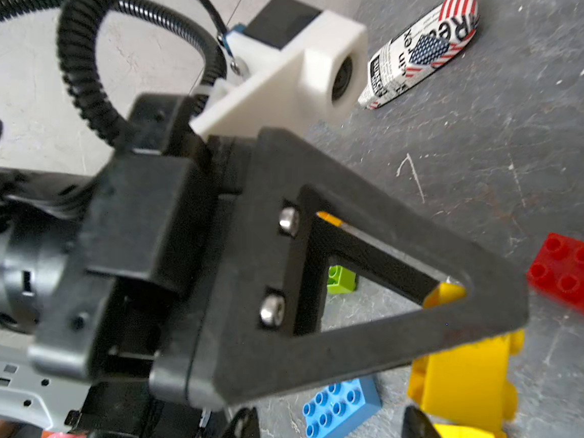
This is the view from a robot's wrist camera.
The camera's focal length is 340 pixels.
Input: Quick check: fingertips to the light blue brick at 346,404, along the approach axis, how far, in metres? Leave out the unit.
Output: 0.109
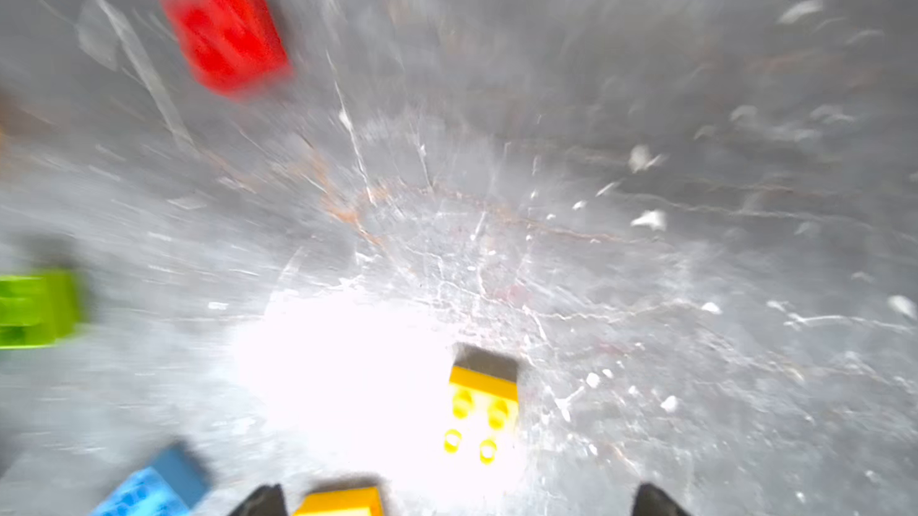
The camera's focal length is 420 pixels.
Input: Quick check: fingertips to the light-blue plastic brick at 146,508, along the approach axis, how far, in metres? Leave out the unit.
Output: 0.069
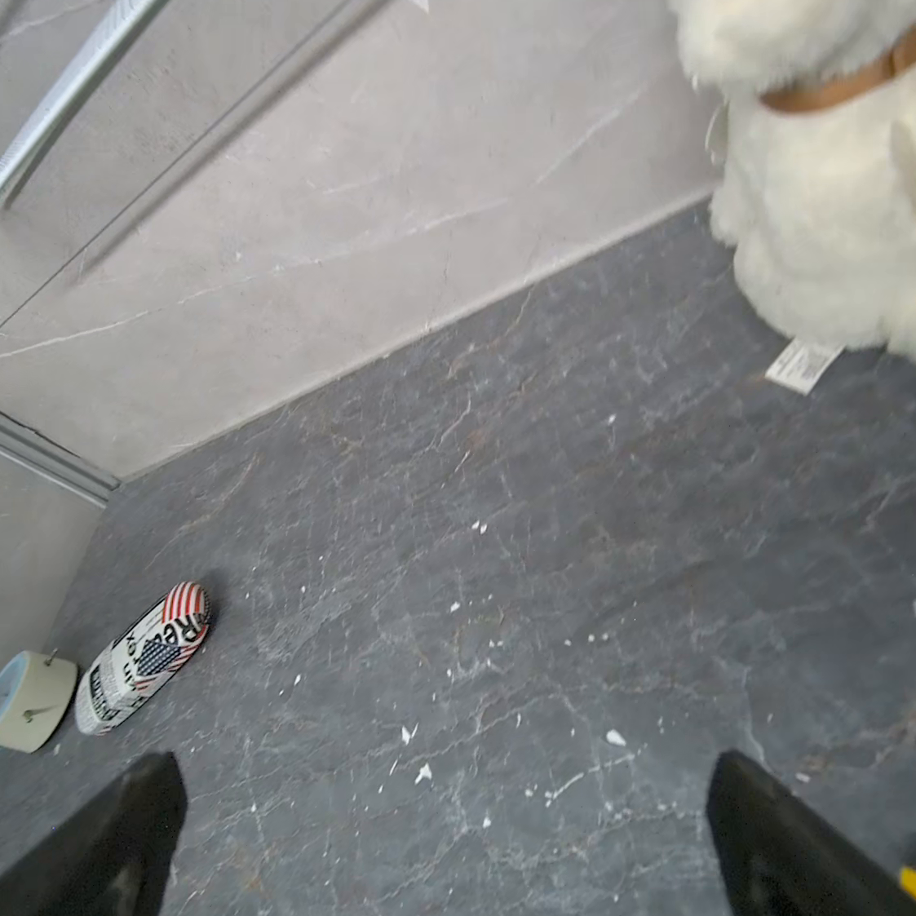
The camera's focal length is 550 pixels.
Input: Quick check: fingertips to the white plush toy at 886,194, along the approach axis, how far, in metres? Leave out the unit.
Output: 0.185
